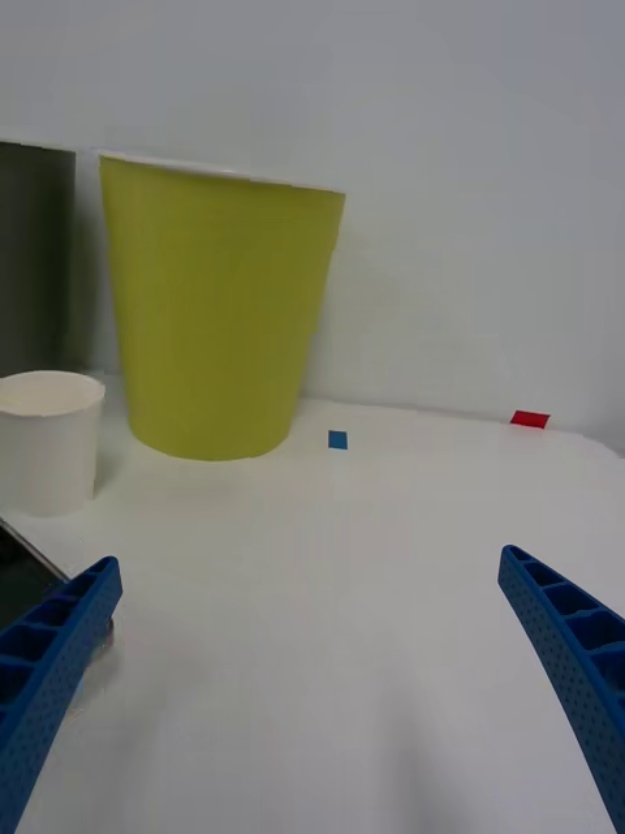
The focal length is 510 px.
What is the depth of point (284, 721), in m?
0.237
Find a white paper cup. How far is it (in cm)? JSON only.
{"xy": [47, 438], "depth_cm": 31.1}
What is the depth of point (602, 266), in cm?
55.4
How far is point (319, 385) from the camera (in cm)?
60.8
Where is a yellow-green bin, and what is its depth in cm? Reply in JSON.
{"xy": [214, 319], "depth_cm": 38.3}
